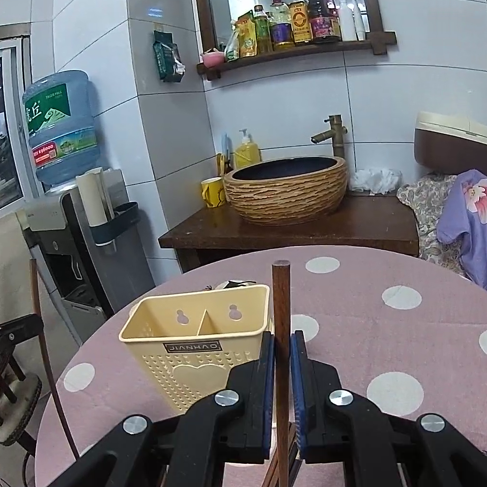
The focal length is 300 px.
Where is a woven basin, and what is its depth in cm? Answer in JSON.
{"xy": [281, 192], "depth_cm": 75.8}
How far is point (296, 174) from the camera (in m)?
1.045
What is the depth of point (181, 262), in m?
1.044
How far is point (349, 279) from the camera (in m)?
0.556
